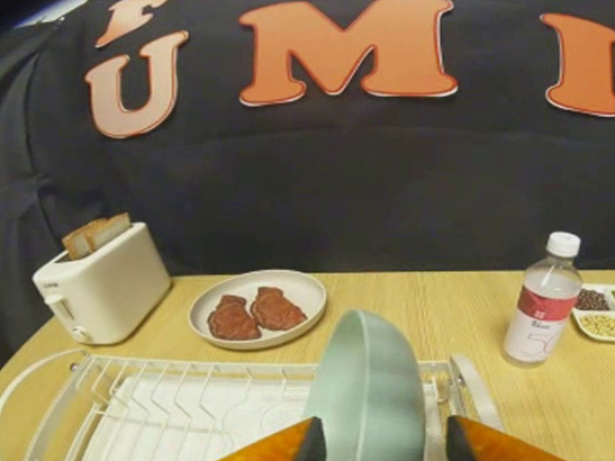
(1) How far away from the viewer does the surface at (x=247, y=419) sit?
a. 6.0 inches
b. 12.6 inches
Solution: b. 12.6 inches
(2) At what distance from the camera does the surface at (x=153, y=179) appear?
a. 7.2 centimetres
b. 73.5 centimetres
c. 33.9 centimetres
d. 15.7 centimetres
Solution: b. 73.5 centimetres
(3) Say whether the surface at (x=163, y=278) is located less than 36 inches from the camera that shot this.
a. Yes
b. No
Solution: a. Yes
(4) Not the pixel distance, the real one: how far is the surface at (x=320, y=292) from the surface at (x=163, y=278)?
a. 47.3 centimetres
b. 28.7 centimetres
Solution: b. 28.7 centimetres
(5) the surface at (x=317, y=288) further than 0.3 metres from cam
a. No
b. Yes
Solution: b. Yes
